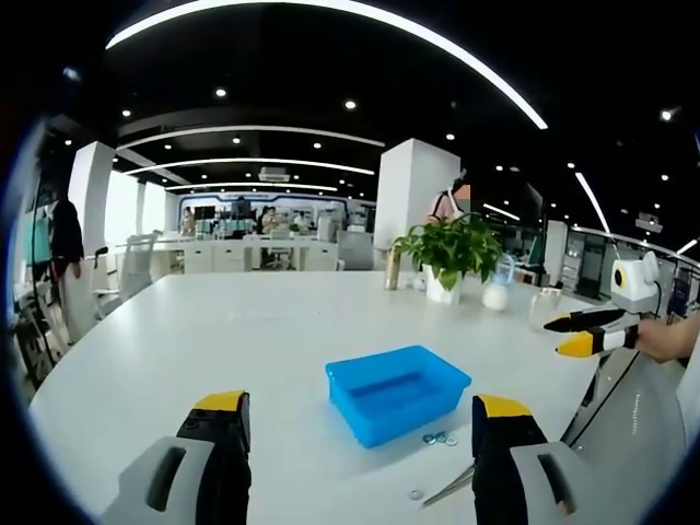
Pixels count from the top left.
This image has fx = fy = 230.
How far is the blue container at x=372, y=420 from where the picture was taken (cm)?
That's 20.3cm.
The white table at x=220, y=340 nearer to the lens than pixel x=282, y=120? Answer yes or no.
Yes.
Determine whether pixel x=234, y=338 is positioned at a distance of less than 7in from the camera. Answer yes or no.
No.
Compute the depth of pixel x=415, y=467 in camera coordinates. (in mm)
It's about 191mm away.
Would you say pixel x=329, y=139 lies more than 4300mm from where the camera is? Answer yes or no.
No.
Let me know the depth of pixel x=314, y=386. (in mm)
That's 326mm.
